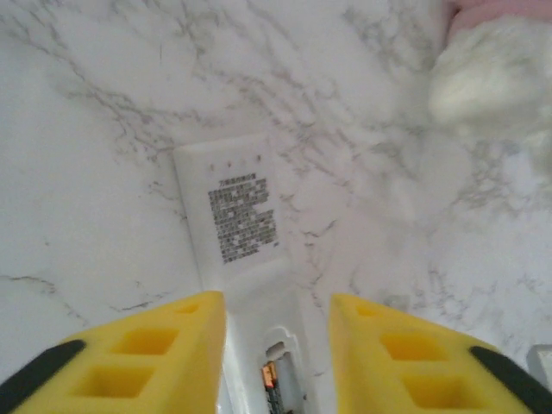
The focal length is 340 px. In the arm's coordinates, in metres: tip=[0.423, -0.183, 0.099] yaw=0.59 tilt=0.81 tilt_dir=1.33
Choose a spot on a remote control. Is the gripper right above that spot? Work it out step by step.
Remote control: pixel (237, 216)
Going straight down, the gripper lands at: (172, 266)
Offset right in the picture ≈ 0.023 m
Offset up in the picture ≈ 0.024 m
Picture right, in the arm's axes = (cos(yaw), sin(yaw)) = (cos(0.59), sin(0.59)) = (0.831, 0.556)
Picture up, in the arm's axes = (-sin(yaw), cos(yaw)) = (-0.556, 0.831)
Move = offset right * picture right + offset up * picture up = 0.023 * (0.831, 0.556) + 0.024 * (-0.556, 0.831) = (0.006, 0.033) m
Goal = tip + move = (0.423, -0.183) + (0.006, 0.033) = (0.429, -0.150) m
Length of the move = sqrt(0.006^2 + 0.033^2) = 0.034 m
Lined up (within 0.02 m)? 0.034 >= 0.02, so no
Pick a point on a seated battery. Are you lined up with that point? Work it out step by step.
Seated battery: pixel (270, 378)
Going straight down, the gripper lands at: (172, 266)
Offset right in the picture ≈ 0.044 m
Offset up in the picture ≈ -0.060 m
Picture right, in the arm's axes = (cos(yaw), sin(yaw)) = (cos(0.59), sin(0.59)) = (0.831, 0.556)
Picture up, in the arm's axes = (-sin(yaw), cos(yaw)) = (-0.556, 0.831)
Move = offset right * picture right + offset up * picture up = 0.044 * (0.831, 0.556) + (-0.060) * (-0.556, 0.831) = (0.070, -0.025) m
Goal = tip + move = (0.423, -0.183) + (0.070, -0.025) = (0.493, -0.208) m
Length of the move = sqrt(0.070^2 + (-0.025)^2) = 0.074 m
Lined up (within 0.02 m)? 0.074 >= 0.02, so no
